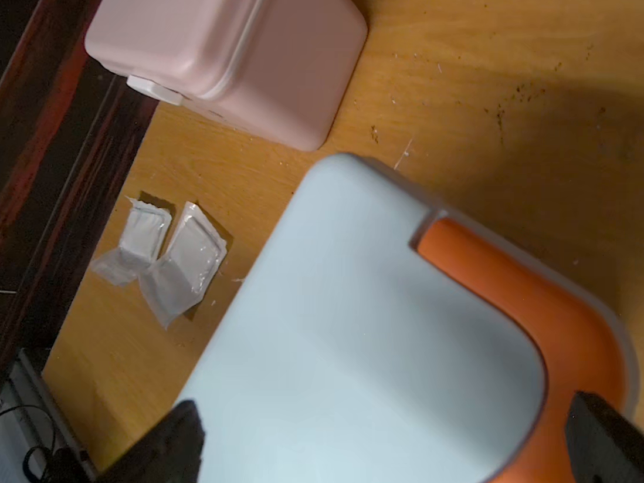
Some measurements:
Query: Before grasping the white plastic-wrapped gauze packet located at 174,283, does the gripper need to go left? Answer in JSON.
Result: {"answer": true}
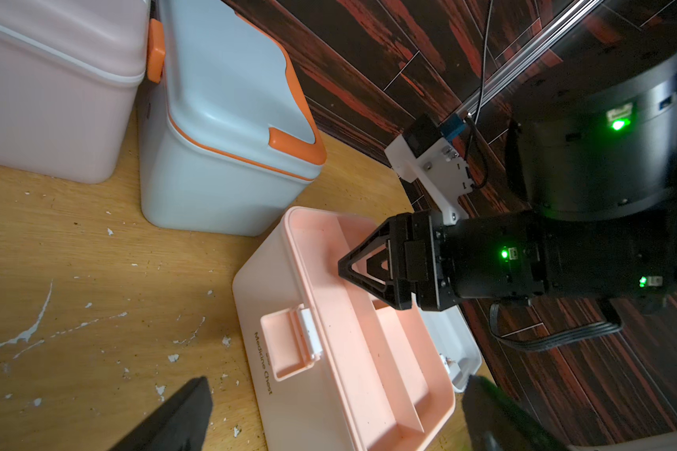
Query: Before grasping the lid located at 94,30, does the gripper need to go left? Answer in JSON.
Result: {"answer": true}
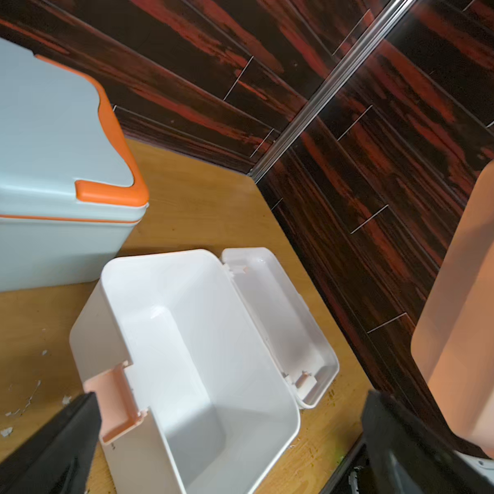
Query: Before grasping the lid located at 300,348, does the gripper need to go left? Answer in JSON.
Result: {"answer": false}
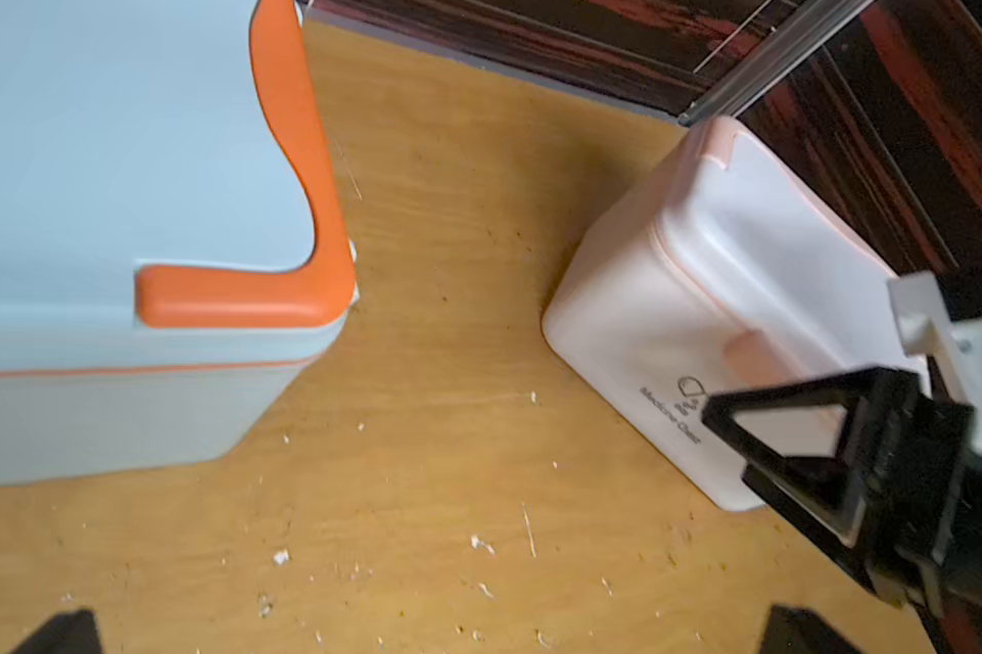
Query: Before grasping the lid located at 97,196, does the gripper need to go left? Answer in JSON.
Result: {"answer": true}
